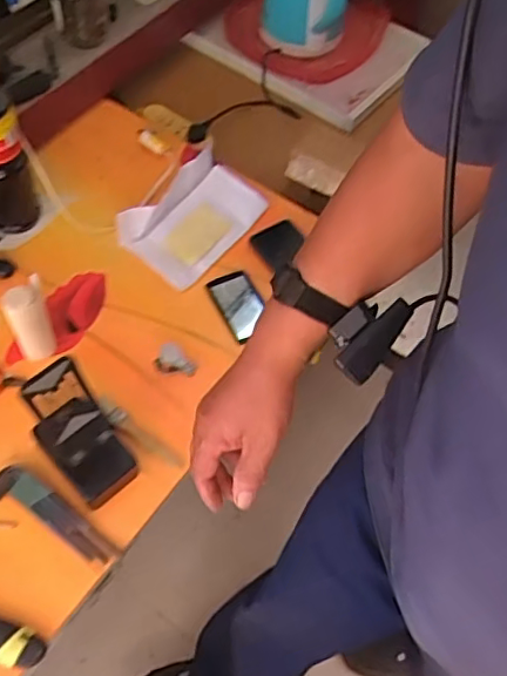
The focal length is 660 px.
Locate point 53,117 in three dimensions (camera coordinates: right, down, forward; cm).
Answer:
(-30.4, -33.5, 98.4)

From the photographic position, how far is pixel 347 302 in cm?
50.1

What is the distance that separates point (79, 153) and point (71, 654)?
2.737 feet

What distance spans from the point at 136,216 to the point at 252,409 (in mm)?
481

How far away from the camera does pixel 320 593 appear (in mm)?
718

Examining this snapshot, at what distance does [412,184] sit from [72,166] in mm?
672

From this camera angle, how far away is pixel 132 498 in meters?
0.76

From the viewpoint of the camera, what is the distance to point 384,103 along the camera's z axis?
1.13 metres

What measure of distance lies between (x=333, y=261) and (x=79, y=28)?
71.9cm

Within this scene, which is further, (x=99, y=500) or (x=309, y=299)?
(x=99, y=500)

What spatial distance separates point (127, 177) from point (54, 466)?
46.5 centimetres

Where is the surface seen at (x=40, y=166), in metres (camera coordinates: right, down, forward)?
(-0.323, -0.261, 0.980)

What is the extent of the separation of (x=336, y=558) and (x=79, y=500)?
29.7 cm

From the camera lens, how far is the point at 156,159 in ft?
3.33

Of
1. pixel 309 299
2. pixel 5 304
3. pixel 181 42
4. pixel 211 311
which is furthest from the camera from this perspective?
pixel 181 42

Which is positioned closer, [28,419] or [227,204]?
[28,419]

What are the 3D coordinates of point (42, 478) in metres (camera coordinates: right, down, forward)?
(-0.248, 0.165, 0.757)

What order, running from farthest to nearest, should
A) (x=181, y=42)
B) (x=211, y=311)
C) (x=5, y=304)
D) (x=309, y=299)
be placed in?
(x=181, y=42), (x=211, y=311), (x=5, y=304), (x=309, y=299)

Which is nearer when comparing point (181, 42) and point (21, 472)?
point (21, 472)

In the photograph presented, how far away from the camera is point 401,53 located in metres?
1.16

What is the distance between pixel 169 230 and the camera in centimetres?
93.8

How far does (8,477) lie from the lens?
753 millimetres

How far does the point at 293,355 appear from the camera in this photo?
0.51m
